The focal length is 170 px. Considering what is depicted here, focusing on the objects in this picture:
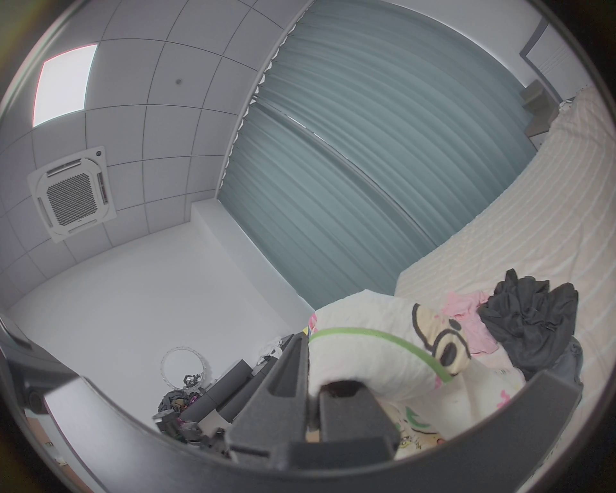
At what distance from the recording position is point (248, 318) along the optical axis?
2.032 meters

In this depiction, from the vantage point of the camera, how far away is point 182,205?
6.875ft

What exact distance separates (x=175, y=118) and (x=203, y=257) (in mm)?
1829

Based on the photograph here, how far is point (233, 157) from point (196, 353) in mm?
2530

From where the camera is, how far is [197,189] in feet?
6.978

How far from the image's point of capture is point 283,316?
76.52 inches

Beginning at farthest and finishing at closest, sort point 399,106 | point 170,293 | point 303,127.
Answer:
point 170,293
point 303,127
point 399,106

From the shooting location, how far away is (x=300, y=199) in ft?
5.745

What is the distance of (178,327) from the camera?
1.509 meters

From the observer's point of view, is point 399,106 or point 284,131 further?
point 284,131

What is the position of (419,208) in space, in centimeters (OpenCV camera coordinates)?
(91.4, -31.2, 118.3)

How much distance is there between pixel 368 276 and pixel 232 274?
174.9 centimetres

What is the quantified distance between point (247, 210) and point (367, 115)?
1858 millimetres

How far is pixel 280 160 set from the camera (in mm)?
1693

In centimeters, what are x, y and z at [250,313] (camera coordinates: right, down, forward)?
(-77.9, 90.2, 209.3)

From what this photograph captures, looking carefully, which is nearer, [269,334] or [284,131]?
[284,131]

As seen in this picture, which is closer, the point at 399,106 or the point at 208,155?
the point at 399,106

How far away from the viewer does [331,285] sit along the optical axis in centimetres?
194.2

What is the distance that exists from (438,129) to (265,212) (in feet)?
6.528

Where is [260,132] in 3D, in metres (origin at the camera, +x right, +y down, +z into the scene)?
(-0.549, -1.341, 1.685)

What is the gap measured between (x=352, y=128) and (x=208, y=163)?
1906 mm

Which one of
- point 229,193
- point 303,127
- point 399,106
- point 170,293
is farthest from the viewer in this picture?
point 229,193

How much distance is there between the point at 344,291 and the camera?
6.168 feet
